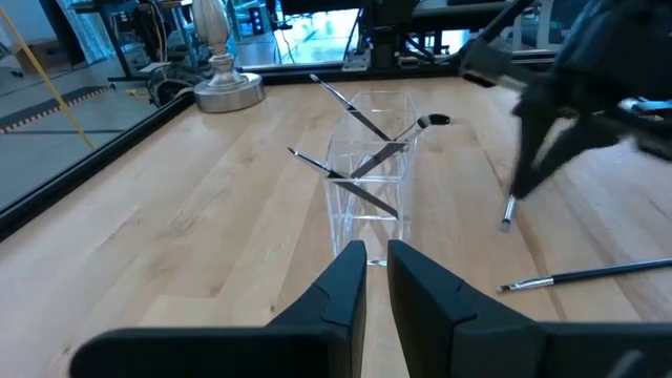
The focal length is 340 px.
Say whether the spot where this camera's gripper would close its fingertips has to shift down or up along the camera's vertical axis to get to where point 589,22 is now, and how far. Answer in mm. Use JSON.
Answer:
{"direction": "up", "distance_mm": 129}

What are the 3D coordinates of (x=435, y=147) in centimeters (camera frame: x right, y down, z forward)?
(11.8, -5.5, 41.4)

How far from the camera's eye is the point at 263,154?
1.444 feet

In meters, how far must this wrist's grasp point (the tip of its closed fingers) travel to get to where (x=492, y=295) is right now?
0.16

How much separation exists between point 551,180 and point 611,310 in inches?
6.16

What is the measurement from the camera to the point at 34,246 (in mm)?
322

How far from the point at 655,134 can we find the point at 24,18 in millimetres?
4798

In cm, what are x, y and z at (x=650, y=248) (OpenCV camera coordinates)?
(23.3, 4.2, 25.1)

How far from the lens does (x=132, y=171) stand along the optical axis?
0.44 m

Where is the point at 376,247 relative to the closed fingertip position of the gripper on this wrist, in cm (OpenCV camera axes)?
(2.1, 2.6, 17.1)

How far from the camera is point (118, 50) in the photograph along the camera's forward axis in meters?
3.33

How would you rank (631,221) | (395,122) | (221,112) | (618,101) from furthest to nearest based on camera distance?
1. (221,112)
2. (395,122)
3. (631,221)
4. (618,101)

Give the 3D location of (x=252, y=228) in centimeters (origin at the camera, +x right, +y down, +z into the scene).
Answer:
(-8.0, 3.3, 31.6)

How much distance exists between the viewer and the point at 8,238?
0.34m

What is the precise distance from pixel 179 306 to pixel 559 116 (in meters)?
0.32

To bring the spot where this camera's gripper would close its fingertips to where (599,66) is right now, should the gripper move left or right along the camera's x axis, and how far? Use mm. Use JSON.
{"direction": "right", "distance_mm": 149}

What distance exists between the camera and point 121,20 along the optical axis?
10.833 feet

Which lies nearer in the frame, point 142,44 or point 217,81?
point 217,81

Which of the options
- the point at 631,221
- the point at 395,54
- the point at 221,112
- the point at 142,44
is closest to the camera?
the point at 631,221

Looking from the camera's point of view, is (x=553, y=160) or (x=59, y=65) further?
(x=59, y=65)

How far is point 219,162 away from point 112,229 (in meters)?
0.14

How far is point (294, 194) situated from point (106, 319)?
0.19 meters

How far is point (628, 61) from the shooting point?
0.646 ft

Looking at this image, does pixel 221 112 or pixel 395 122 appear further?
pixel 221 112

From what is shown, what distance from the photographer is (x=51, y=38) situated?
135.06 inches

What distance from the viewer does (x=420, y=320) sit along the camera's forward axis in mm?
74

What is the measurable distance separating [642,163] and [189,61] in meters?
3.68
